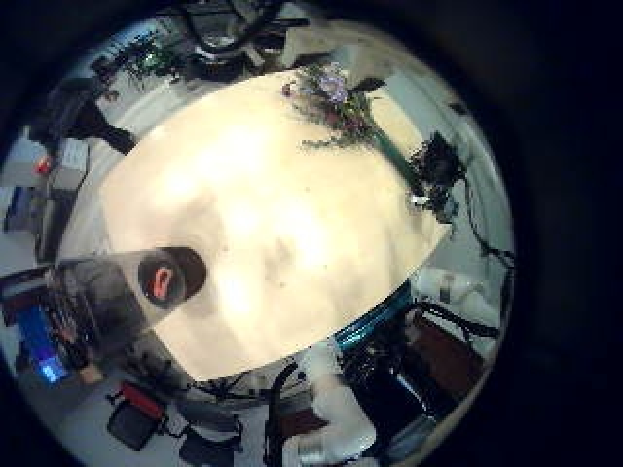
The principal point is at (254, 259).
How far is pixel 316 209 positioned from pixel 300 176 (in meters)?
0.081

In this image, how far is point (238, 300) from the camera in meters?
0.322

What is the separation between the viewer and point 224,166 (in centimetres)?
29.1

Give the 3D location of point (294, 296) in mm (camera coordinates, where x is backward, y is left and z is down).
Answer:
(-313, -91, 85)

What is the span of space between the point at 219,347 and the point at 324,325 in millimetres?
274

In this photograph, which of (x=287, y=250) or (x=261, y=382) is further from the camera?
(x=261, y=382)

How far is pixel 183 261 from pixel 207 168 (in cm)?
22.1

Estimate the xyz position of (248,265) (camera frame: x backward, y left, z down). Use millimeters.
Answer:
(-312, 13, 15)

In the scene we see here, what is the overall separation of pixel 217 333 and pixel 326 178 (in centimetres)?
45.3

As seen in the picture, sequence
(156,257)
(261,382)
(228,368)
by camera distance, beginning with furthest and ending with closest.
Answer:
(261,382), (228,368), (156,257)

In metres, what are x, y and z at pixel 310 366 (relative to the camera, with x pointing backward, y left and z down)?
(-0.310, -0.147, 0.282)

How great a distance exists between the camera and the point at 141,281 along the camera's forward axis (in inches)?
5.38

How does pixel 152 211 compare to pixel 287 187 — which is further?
pixel 152 211

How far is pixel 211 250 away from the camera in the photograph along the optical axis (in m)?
0.314

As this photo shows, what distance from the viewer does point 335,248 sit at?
29.4 centimetres

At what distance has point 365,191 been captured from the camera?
0.896 feet

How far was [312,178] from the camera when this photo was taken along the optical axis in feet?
0.921

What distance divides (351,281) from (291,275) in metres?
0.149

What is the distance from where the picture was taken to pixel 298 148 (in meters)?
0.274

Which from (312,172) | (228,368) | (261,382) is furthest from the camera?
(261,382)

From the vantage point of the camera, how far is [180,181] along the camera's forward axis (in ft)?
0.988

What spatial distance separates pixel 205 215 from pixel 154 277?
189 mm

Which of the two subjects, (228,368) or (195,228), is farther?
(228,368)
